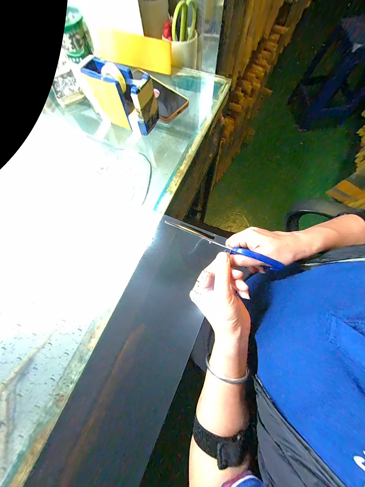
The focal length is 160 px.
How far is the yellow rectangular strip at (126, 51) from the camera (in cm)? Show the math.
Edge pixels: (92, 41), (171, 59)
True size ≈ 19.6 cm
Size in pixels = √((171 - 92)² + (59 - 41)²) = 81 px
Distance from the camera = focal length × true size / size in pixels = 160 × 19.6 / 81 = 38.7 cm
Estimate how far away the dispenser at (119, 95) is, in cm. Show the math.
Edge pixels: (80, 79), (158, 107)
True size ≈ 15.7 cm
Size in pixels = √((158 - 80)² + (107 - 79)²) = 83 px
Distance from the camera = focal length × true size / size in pixels = 160 × 15.7 / 83 = 30.3 cm
